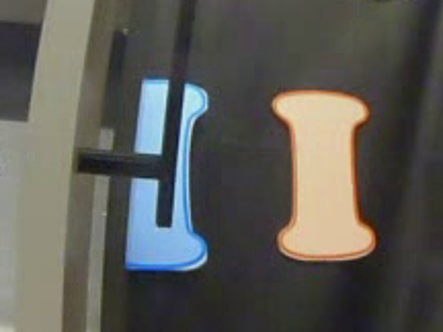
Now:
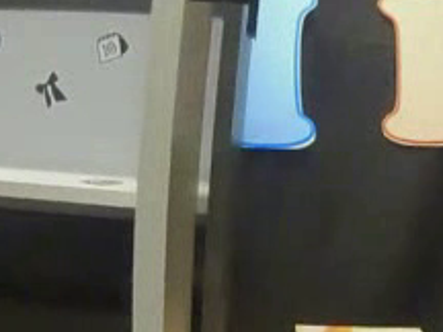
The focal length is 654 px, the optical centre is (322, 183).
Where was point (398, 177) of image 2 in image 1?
[296, 295]
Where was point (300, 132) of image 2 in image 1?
[190, 251]
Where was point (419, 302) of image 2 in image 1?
out of view
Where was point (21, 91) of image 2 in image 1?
out of view
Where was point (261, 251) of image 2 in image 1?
out of view
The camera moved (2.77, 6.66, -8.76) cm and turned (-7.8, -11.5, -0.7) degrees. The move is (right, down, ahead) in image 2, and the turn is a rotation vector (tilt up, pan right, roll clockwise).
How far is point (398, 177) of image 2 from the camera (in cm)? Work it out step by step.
Same point in image 1: (296, 295)
Lens distortion: too large to triangulate
Depth by eye ≈ 107.6 cm
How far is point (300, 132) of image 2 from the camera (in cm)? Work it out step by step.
Same point in image 1: (190, 251)
Lens distortion: too large to triangulate
Depth by eye ≈ 94.9 cm
